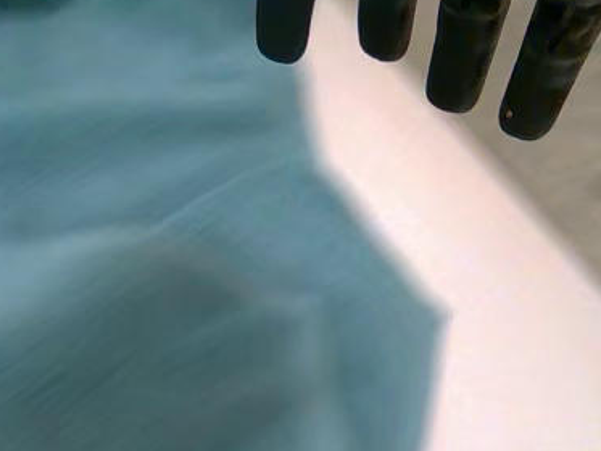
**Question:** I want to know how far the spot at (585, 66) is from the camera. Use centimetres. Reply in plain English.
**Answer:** Approximately 66.3 cm.

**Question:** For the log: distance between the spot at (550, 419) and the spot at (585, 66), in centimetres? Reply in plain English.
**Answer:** The distance is about 36.4 cm.

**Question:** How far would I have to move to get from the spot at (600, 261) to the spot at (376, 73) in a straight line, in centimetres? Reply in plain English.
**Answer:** Around 30.9 cm, point to point.

